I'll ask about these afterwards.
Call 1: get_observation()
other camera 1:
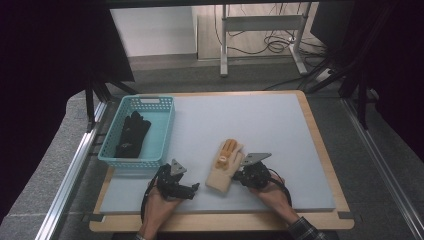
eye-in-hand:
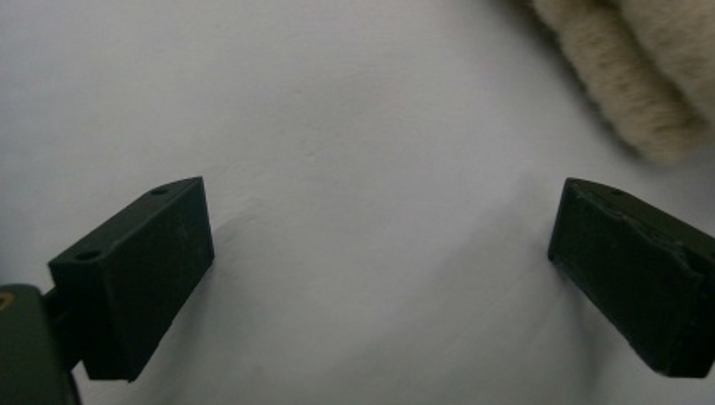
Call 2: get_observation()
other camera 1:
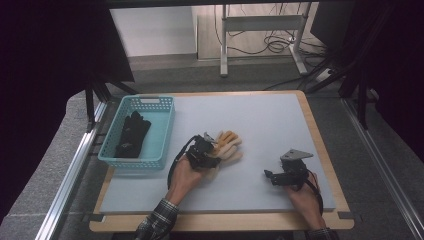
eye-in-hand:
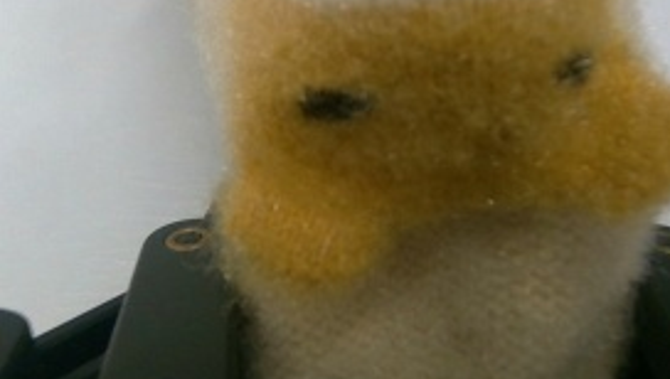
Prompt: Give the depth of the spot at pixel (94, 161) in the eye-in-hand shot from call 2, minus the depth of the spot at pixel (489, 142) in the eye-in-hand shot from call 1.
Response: 2.4 centimetres.

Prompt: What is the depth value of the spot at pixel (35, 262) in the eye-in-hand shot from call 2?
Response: 13.3 centimetres.

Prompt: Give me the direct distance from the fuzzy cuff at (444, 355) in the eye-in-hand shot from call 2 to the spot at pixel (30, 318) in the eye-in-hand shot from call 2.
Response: 10.9 centimetres.

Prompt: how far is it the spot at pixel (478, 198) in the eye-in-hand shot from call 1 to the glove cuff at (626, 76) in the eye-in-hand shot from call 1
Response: 5.7 centimetres.

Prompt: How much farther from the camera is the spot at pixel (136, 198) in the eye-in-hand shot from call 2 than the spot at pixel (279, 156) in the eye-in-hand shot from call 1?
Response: 2.4 centimetres.

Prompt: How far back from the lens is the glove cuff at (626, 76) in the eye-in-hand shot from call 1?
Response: 10.8 centimetres.

